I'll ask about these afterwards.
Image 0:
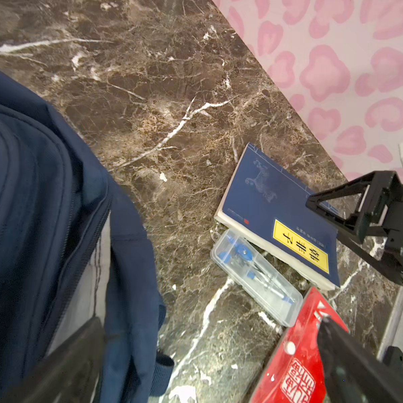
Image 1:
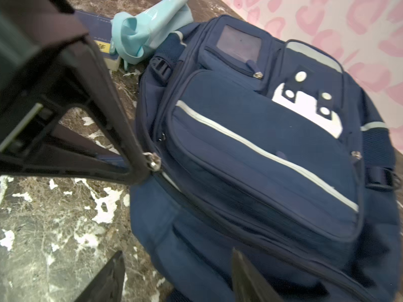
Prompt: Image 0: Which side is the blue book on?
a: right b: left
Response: a

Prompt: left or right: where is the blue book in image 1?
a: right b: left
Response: b

